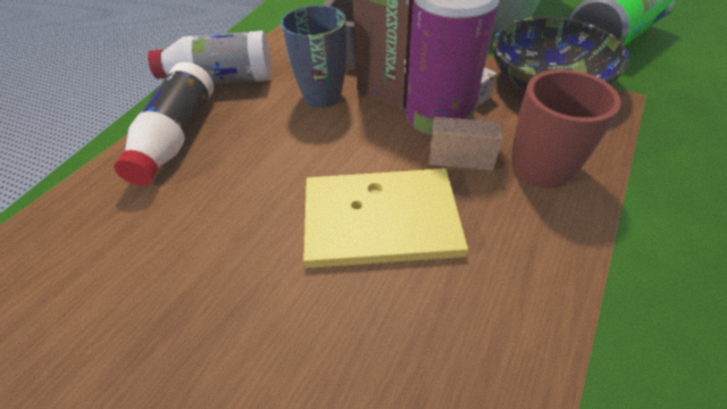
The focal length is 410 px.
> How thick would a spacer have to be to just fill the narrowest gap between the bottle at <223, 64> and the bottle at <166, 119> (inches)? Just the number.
0.2
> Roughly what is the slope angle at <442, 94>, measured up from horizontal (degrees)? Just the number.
90
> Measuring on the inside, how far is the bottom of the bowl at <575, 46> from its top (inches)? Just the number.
1.4
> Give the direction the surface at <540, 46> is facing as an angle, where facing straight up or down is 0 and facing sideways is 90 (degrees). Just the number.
44
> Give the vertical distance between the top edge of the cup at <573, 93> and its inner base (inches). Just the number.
2.7
